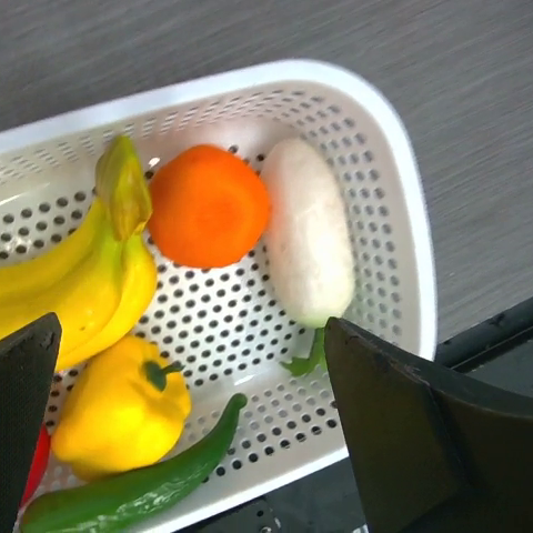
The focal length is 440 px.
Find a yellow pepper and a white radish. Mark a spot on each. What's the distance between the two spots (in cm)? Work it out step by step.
Yellow pepper: pixel (116, 406), depth: about 25.4 cm
White radish: pixel (309, 233), depth: about 27.0 cm
Offset across the image: about 15.5 cm
Depth offset = 27.0 - 25.4 = 1.6 cm
Straight-line distance = sqrt(offset across the image^2 + depth offset^2) = sqrt(15.5^2 + 1.6^2) = 15.6 cm
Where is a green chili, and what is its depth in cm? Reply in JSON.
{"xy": [140, 488], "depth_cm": 26.0}
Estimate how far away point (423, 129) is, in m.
0.33
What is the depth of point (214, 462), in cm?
27.7
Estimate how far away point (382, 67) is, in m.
0.31
